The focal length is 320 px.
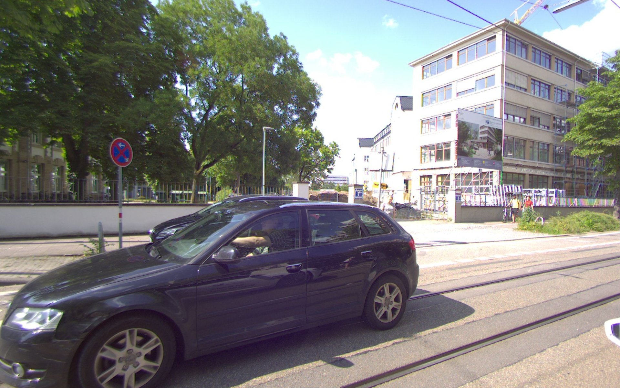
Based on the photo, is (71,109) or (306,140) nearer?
(71,109)

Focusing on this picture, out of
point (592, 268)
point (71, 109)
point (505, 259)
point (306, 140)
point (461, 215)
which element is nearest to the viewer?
point (592, 268)

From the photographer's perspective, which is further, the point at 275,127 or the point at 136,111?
the point at 275,127

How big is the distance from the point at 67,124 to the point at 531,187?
42.5 metres

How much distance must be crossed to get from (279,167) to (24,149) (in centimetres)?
1970

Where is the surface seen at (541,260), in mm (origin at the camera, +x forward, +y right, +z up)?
(7650, 5514, -1476)

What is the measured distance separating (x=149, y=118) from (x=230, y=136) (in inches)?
171

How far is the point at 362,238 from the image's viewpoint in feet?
11.7

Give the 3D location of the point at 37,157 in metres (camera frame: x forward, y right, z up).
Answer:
(25.19, -21.74, 2.92)

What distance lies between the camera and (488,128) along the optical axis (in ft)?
71.7

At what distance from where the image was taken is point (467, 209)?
19.9 metres

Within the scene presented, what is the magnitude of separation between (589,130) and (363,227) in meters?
25.8

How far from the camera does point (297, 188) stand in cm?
1378

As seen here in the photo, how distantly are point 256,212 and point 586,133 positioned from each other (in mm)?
25711

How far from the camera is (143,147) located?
18.4 metres

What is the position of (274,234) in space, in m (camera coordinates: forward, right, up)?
(3.41, -0.40, -0.39)

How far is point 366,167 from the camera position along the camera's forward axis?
36.9 ft

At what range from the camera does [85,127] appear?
18.4 m

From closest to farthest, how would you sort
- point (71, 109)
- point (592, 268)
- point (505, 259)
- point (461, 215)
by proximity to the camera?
point (592, 268) < point (505, 259) < point (71, 109) < point (461, 215)

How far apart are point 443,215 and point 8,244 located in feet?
68.1

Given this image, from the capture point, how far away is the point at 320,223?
3242 mm

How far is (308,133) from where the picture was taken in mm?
43926

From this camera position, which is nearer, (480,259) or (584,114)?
(480,259)
